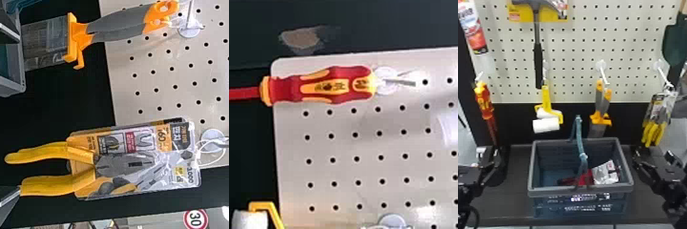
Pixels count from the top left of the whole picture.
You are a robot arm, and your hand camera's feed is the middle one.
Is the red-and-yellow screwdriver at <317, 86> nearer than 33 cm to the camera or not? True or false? True
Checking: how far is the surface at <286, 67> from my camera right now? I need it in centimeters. About 33.0 cm
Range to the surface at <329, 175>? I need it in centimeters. About 34.8 cm
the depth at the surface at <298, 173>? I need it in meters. About 0.347 m
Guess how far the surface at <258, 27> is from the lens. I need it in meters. About 0.374 m
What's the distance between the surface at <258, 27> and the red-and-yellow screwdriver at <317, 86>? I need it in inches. About 7.5 in
